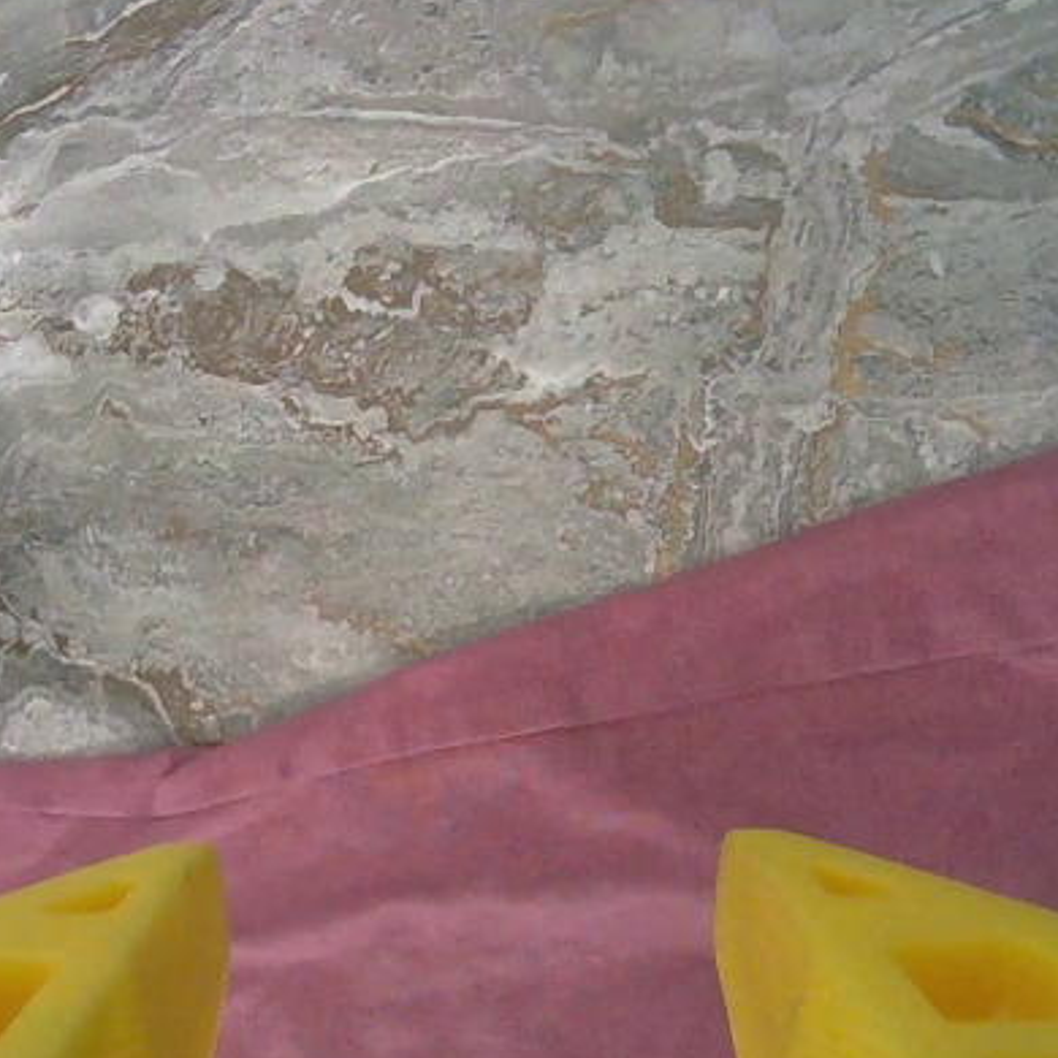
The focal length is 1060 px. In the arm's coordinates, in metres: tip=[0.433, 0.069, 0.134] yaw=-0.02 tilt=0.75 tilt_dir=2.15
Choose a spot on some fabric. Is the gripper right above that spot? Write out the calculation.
Fabric: at (1032, 682)
Where the gripper would land: (764, 758)
Gap right in the image ≈ 0.045 m
Gap up in the image ≈ 0.013 m
Image right, in the arm's axes = (cos(yaw), sin(yaw)) = (cos(-0.02), sin(-0.02)) = (1.000, -0.020)
Image up, in the arm's axes = (-sin(yaw), cos(yaw)) = (0.020, 1.000)
Move = gap right · image right + gap up · image up = 0.045 · (1.000, -0.020) + 0.013 · (0.020, 1.000) = (0.045, 0.012) m
Target = tip + move = (0.433, 0.069) + (0.045, 0.012) = (0.478, 0.081) m
Distance to move = √(0.045² + 0.012²) = 0.047 m
Lined up (within 0.02 m)? 0.047 ≥ 0.02, so no
